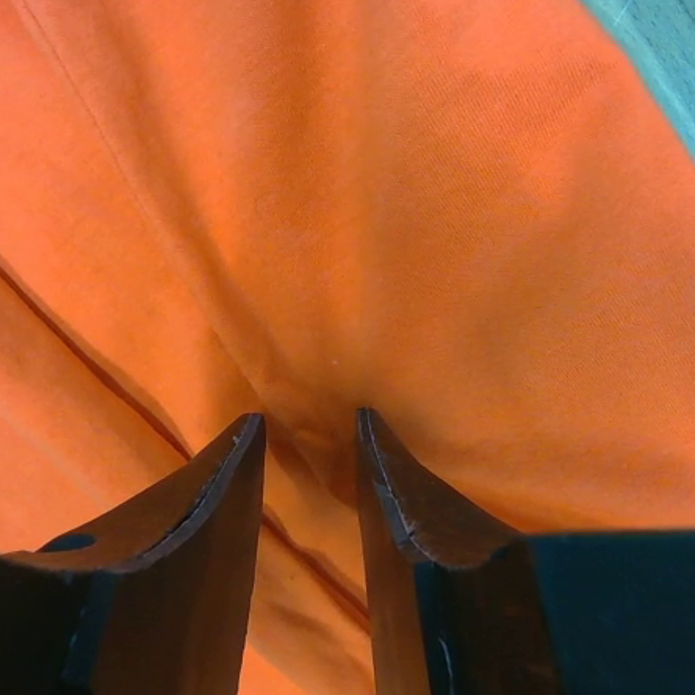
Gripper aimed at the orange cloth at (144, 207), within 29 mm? nope
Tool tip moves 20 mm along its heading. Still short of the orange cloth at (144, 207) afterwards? yep
